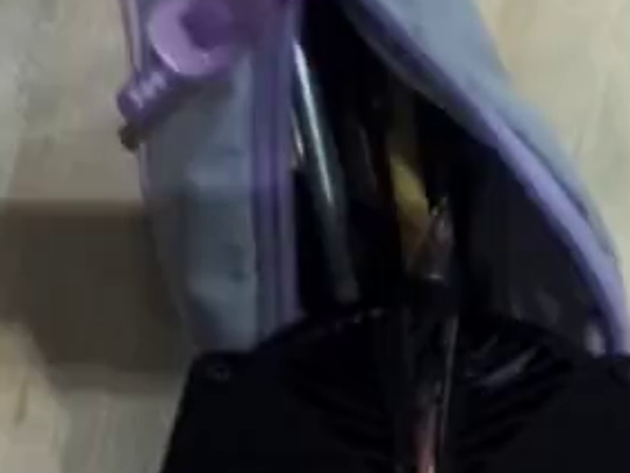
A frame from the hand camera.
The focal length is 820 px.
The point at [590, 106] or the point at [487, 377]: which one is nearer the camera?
The point at [487, 377]
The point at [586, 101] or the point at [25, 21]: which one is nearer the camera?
The point at [25, 21]
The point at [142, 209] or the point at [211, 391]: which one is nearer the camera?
The point at [211, 391]
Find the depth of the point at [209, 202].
About 18.9 cm
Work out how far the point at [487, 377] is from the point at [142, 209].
About 13.5 cm
